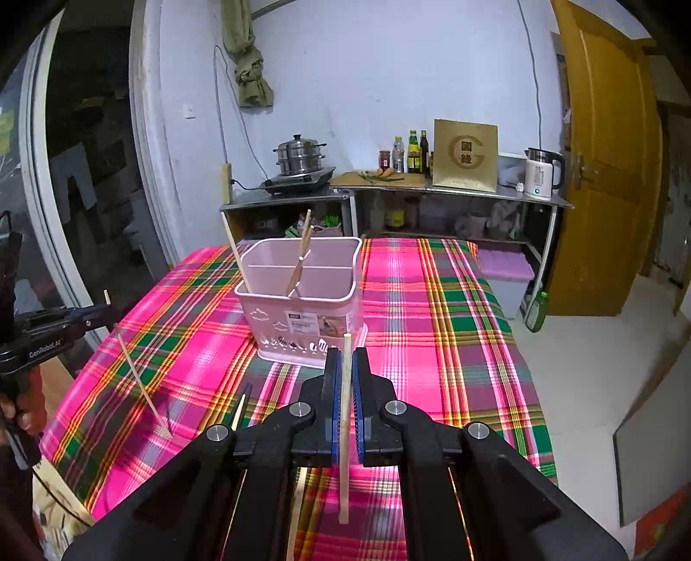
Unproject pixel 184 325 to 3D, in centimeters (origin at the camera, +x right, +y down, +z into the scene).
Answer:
(-30.1, 6.7, 43.4)

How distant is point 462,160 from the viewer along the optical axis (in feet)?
3.160

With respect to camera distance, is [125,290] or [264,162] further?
[125,290]

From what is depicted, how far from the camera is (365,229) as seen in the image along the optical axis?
1.496m

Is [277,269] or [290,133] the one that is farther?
[290,133]

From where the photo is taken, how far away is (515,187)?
1.086m

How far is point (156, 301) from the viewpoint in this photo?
0.515m

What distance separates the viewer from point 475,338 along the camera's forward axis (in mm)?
341

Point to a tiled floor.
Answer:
[596,367]

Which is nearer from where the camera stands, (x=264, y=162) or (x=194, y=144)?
(x=194, y=144)

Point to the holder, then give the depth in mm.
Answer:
(302, 302), 282 mm

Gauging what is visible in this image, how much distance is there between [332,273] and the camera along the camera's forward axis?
0.310 m

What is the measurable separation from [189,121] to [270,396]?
138.0 cm

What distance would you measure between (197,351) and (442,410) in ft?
1.202

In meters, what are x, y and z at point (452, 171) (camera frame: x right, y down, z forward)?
(0.479, -0.519, 1.017)

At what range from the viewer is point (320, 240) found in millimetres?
343

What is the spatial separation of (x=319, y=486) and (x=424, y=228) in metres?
1.482

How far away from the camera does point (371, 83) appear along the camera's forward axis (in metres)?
1.201

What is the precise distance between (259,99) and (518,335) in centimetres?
209.1
